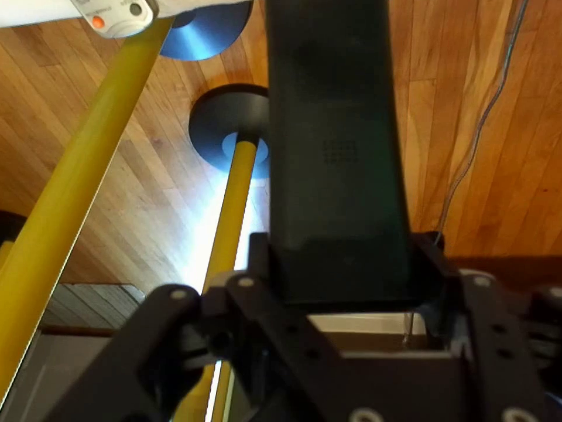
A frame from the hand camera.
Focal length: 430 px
Point column 298, row 341 is how far from the camera? A rough figure will do. Tell me briefly. Answer: 9 centimetres or so.
Pick the nearer of point column 463, row 139 and the black remote seen at column 336, row 152. Answer in a sentence. Answer: That would be the black remote seen at column 336, row 152.
Estimate the distance between the camera and point column 539, row 370. A rough figure will do. Tell me briefly. Answer: The camera is 12 centimetres from point column 539, row 370.
Estimate how far point column 427, row 82 lies from the black remote seen at column 336, row 152 in the physical scene. A rough figure will do. Tell me briefly. Answer: Roughly 100 centimetres in a straight line.
Distance of point column 491, row 395 from camera < 4.3 centimetres? Answer: no
